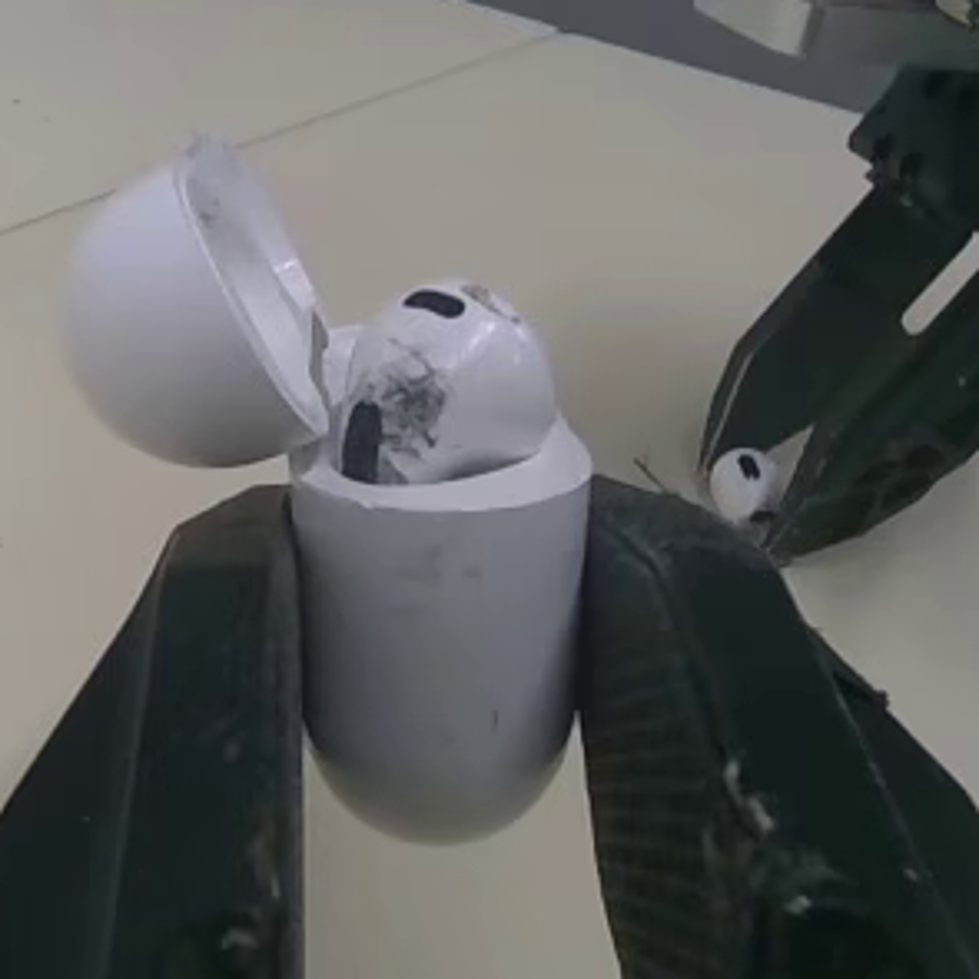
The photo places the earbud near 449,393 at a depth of 8cm.
